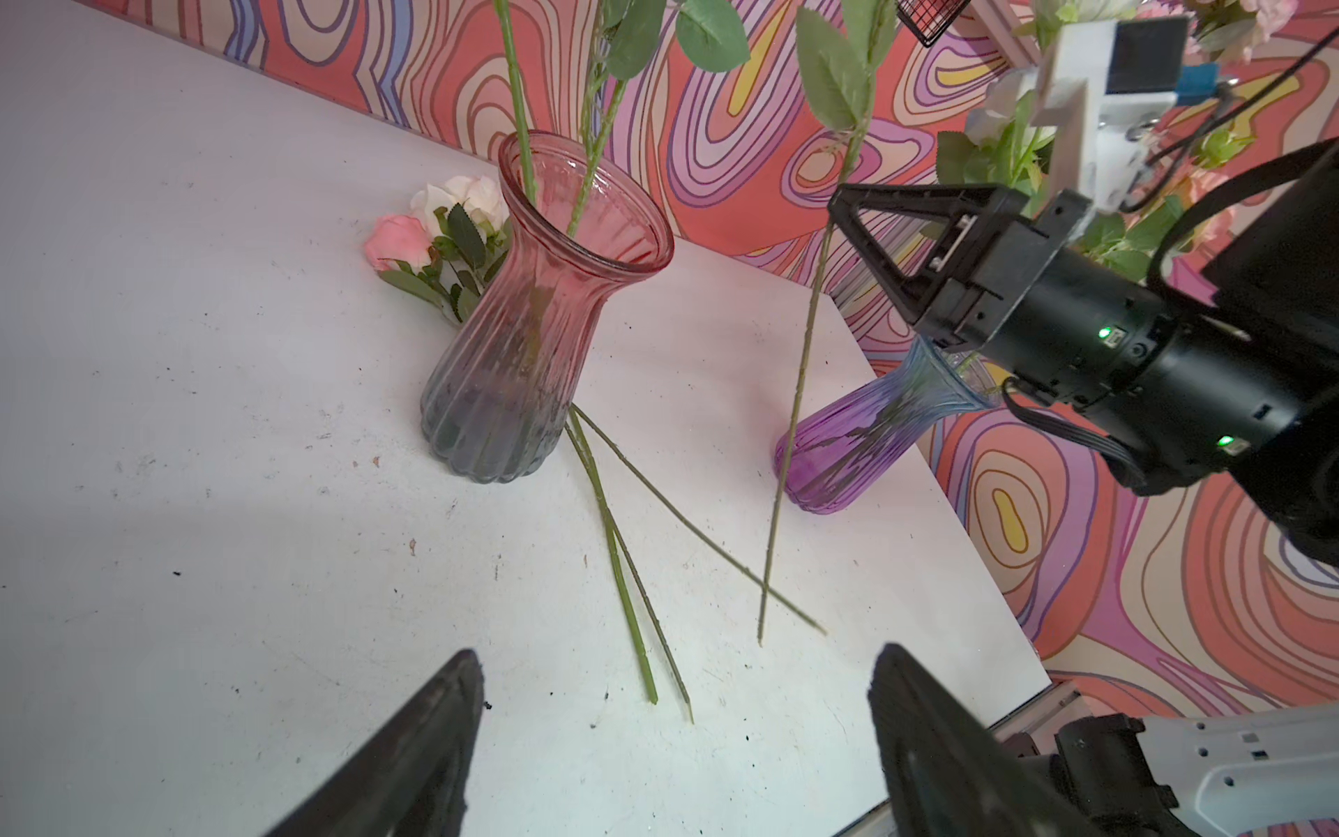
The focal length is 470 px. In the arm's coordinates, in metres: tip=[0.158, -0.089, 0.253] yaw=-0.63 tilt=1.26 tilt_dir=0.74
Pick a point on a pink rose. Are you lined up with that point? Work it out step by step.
Pink rose: at (397, 242)
Going straight down, the gripper lands at: (418, 800)
Offset right in the image: about -0.139 m
Offset up in the image: about 0.335 m
Image right, in the arm's axes = (cos(yaw), sin(yaw)) = (cos(-0.63), sin(-0.63)) = (0.808, -0.589)
Image up, in the arm's axes = (-sin(yaw), cos(yaw)) = (0.589, 0.808)
Move = offset right * image right + offset up * image up = -0.139 * (0.808, -0.589) + 0.335 * (0.589, 0.808) = (0.085, 0.353) m
New position = tip + move = (0.158, -0.089) + (0.085, 0.353) = (0.243, 0.264) m
Distance to move = sqrt(0.085^2 + 0.353^2) = 0.363 m
Lined up (within 0.02 m)? 0.363 >= 0.02, so no
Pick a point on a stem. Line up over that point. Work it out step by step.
Stem: at (607, 437)
Going straight down, the gripper lands at: (418, 800)
Offset right in the image: about 0.080 m
Offset up in the image: about 0.260 m
Image right, in the arm's axes = (cos(yaw), sin(yaw)) = (cos(-0.63), sin(-0.63)) = (0.808, -0.589)
Image up, in the arm's axes = (-sin(yaw), cos(yaw)) = (0.589, 0.808)
Move = offset right * image right + offset up * image up = 0.080 * (0.808, -0.589) + 0.260 * (0.589, 0.808) = (0.218, 0.163) m
New position = tip + move = (0.158, -0.089) + (0.218, 0.163) = (0.376, 0.074) m
Distance to move = sqrt(0.218^2 + 0.163^2) = 0.272 m
Lined up before the move (within 0.02 m)? 0.272 >= 0.02, so no
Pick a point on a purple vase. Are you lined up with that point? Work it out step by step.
Purple vase: at (862, 431)
Going straight down, the gripper lands at: (418, 800)
Offset right in the image: about 0.318 m
Offset up in the image: about 0.292 m
Image right, in the arm's axes = (cos(yaw), sin(yaw)) = (cos(-0.63), sin(-0.63)) = (0.808, -0.589)
Image up, in the arm's axes = (-sin(yaw), cos(yaw)) = (0.589, 0.808)
Move = offset right * image right + offset up * image up = 0.318 * (0.808, -0.589) + 0.292 * (0.589, 0.808) = (0.429, 0.049) m
New position = tip + move = (0.158, -0.089) + (0.429, 0.049) = (0.587, -0.040) m
Distance to move = sqrt(0.429^2 + 0.049^2) = 0.432 m
Lined up (within 0.02 m)? 0.432 >= 0.02, so no
